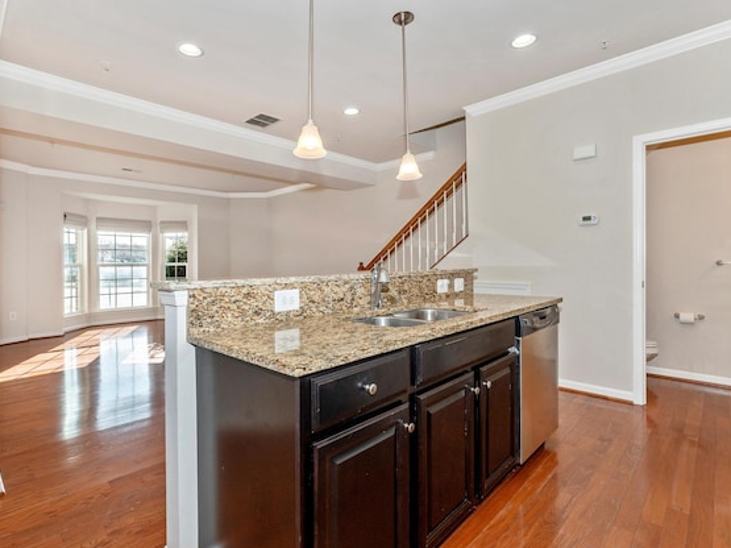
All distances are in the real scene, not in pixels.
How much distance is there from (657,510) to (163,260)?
336 inches

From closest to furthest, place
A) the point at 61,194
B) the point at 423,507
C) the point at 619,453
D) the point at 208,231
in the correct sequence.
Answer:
the point at 423,507
the point at 619,453
the point at 61,194
the point at 208,231

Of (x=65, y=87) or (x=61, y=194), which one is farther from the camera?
(x=61, y=194)

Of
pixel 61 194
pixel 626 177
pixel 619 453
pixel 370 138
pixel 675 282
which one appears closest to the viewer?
pixel 619 453

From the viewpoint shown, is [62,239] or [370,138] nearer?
[370,138]

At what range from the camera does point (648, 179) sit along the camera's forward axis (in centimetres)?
405

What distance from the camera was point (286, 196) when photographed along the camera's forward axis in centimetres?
844

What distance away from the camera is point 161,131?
4.05 m

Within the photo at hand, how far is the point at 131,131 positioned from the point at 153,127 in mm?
232

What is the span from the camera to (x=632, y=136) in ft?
10.7

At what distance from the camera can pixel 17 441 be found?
8.49ft

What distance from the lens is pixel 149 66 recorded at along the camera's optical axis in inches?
126

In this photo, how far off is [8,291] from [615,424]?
25.2ft

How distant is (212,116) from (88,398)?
306 cm

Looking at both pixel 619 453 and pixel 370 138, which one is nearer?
pixel 619 453

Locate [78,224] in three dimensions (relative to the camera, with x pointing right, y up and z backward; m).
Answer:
(-5.09, 0.87, -6.84)

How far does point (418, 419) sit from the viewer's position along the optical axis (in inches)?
58.0

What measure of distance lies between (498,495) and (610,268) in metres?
2.26

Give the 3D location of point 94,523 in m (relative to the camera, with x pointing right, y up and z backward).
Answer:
(-1.27, -1.17, -1.82)

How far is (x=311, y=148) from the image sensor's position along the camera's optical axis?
2197 mm

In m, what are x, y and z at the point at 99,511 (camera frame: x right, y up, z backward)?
(-1.30, -1.16, -1.90)

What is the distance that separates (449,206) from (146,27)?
3.62 metres

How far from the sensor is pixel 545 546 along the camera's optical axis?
1.70 metres
